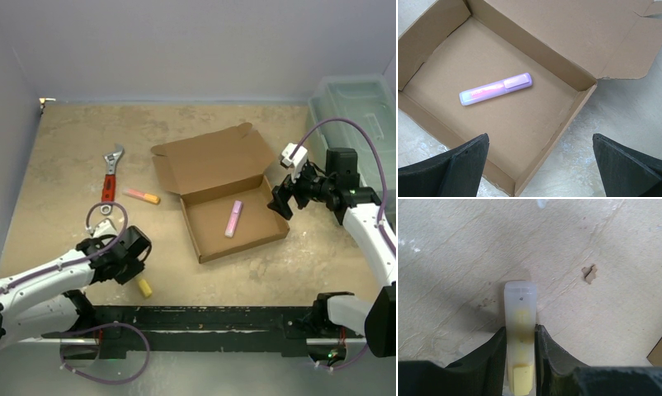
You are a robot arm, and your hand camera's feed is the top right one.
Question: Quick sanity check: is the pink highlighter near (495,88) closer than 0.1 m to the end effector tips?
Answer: no

